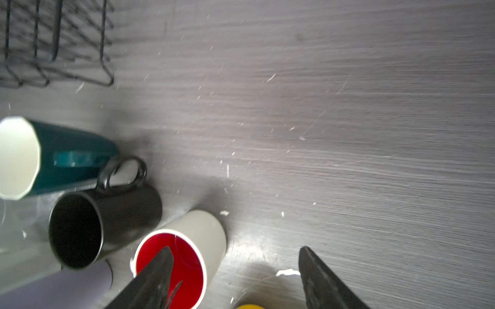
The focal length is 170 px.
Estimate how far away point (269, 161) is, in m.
0.24
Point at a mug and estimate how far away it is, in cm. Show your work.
Position in the image: (100, 218)
Endpoints: (88, 189), (121, 247)
Size in the image = √((121 - 88)² + (247 - 189)²) = 67 px
Real size ≈ 7.7 cm
Distance = focal length × real size / size in the image = 170 × 7.7 / 67 = 19.5 cm
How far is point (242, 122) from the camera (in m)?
0.25
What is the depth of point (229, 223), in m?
0.25
